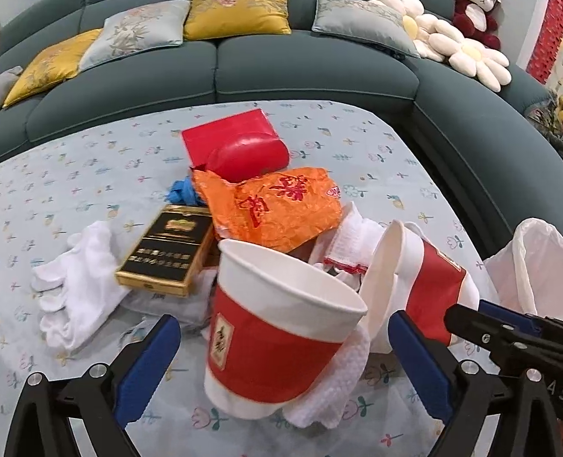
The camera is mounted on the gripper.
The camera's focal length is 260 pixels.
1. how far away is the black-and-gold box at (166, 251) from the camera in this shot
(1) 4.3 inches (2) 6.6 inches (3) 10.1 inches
(2) 6.6 inches
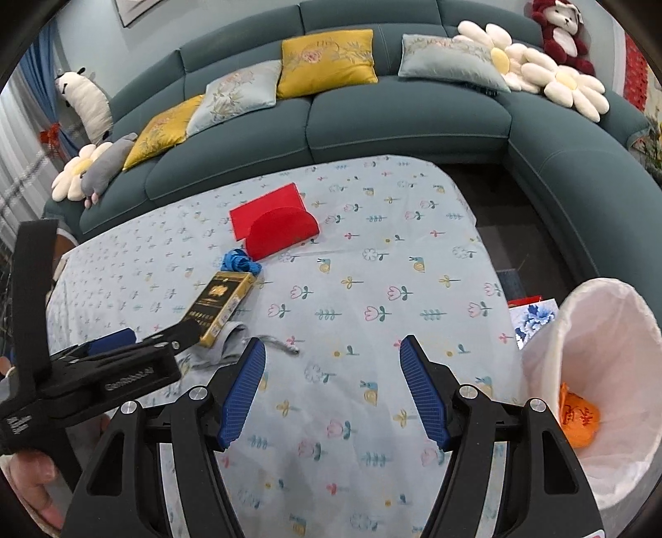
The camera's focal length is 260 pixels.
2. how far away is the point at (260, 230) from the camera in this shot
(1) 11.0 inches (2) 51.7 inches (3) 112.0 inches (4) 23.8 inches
(1) 11.0 inches
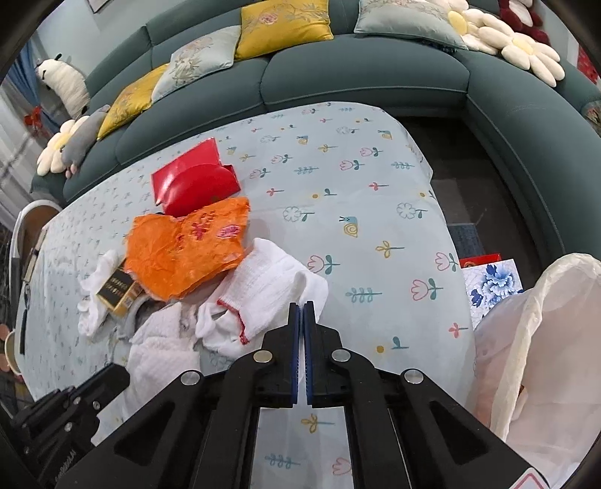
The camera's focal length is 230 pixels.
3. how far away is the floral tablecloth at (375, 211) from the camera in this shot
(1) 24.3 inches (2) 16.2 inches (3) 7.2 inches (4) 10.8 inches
(3) 7.2 inches
